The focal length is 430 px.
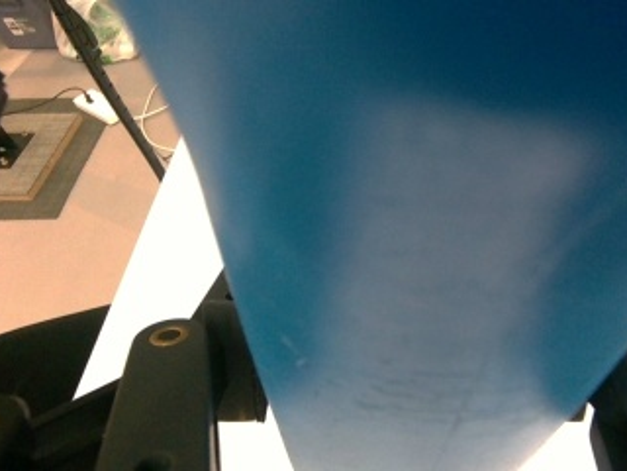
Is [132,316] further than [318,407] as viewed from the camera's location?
Yes

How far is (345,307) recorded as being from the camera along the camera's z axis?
0.051 meters

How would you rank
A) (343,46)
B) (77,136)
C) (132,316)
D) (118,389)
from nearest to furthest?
(343,46) < (118,389) < (132,316) < (77,136)

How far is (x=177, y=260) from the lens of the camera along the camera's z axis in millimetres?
343

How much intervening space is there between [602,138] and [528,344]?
0.095 feet

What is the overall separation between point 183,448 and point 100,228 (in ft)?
4.794

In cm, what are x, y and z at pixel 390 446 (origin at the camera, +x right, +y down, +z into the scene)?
(1.4, 3.8, 7.6)

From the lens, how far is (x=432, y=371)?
5.7 cm

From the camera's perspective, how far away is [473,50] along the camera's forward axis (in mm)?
30

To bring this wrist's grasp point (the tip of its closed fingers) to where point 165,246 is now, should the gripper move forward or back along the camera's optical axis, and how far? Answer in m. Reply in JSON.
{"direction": "forward", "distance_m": 0.242}

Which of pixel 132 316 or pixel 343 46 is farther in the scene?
pixel 132 316

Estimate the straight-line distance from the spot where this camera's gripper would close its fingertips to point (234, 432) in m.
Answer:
0.191

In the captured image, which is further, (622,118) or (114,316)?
(114,316)

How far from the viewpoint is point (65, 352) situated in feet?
1.222

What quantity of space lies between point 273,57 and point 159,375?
0.052 meters

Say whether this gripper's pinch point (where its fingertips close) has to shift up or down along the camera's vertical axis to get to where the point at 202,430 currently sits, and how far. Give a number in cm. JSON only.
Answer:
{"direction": "down", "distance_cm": 1.9}

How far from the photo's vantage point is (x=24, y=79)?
2.008 m

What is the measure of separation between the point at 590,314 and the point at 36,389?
0.401 meters

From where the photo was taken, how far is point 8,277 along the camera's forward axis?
1269 mm

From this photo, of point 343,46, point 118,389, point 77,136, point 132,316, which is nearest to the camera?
point 343,46

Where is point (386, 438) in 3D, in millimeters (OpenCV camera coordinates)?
(13, 35, 74)

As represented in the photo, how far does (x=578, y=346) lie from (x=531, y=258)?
0.022 m

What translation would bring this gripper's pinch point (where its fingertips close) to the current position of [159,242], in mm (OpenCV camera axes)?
(-142, -1, 246)

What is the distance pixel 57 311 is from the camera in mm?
1181

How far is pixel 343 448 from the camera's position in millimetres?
81

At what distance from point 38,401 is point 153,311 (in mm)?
120

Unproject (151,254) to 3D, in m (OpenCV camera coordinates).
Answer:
(-0.129, 0.015, 0.351)
